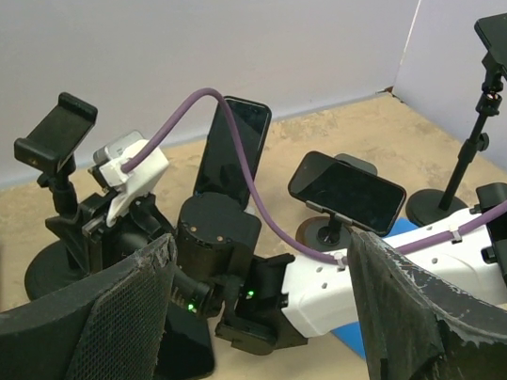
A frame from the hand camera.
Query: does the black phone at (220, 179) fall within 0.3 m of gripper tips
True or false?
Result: False
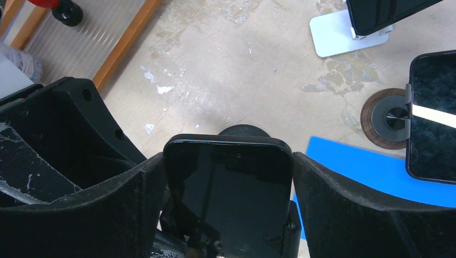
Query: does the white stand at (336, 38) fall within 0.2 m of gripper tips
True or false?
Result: False
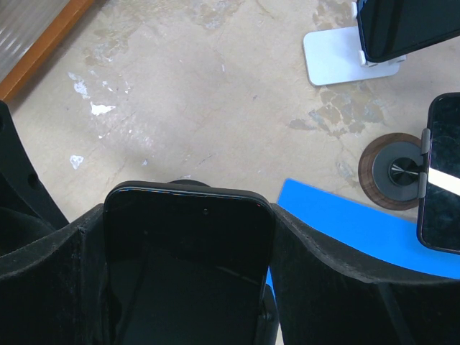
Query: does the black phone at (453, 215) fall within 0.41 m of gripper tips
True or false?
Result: True
